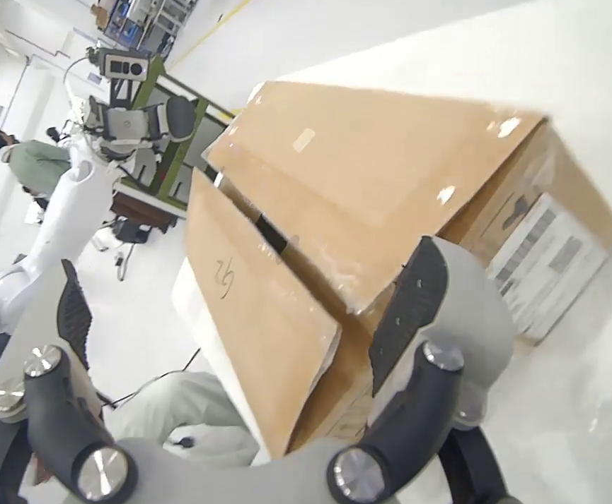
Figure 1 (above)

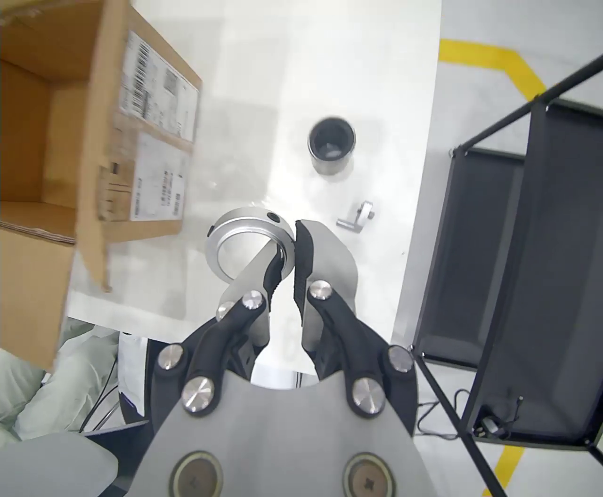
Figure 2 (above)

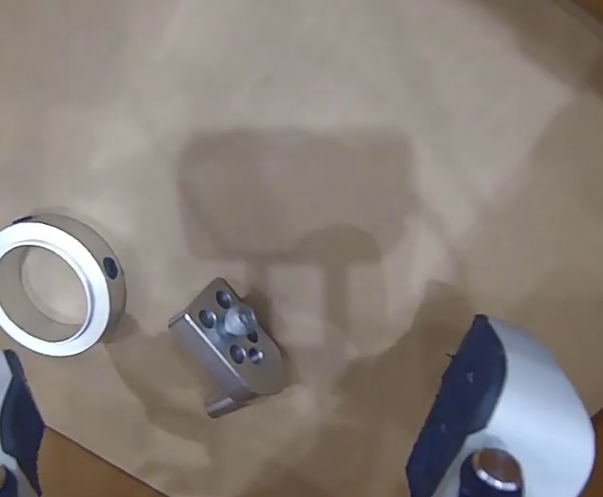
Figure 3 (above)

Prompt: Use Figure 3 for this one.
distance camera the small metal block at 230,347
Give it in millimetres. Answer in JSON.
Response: {"value_mm": 139}

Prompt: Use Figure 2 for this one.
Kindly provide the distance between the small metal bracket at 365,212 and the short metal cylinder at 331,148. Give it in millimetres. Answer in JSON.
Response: {"value_mm": 95}

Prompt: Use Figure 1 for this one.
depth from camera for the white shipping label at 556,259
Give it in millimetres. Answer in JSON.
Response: {"value_mm": 216}

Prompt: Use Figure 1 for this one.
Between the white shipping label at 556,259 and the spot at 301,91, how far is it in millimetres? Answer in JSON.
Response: {"value_mm": 242}

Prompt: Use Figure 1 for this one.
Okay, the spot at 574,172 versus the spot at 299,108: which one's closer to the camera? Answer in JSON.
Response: {"value": "spot at 574,172"}

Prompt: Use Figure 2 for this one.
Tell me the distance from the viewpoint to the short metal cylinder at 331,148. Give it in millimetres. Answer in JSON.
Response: {"value_mm": 290}

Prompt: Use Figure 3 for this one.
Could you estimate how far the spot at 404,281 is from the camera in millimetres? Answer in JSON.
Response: {"value_mm": 146}

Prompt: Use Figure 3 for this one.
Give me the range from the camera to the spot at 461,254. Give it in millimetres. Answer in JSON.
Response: {"value_mm": 143}

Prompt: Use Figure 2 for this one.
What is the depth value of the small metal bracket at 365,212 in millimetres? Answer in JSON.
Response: {"value_mm": 285}

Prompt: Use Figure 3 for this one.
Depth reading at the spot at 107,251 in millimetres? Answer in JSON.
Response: {"value_mm": 148}

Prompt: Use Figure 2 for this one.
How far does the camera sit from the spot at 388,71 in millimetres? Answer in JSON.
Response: {"value_mm": 285}

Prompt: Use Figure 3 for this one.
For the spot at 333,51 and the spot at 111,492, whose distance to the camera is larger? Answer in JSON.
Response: {"value": "spot at 111,492"}

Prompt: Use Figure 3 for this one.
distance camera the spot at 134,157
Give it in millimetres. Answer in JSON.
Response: {"value_mm": 142}

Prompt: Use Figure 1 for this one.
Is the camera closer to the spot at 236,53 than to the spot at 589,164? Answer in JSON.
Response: {"value": false}

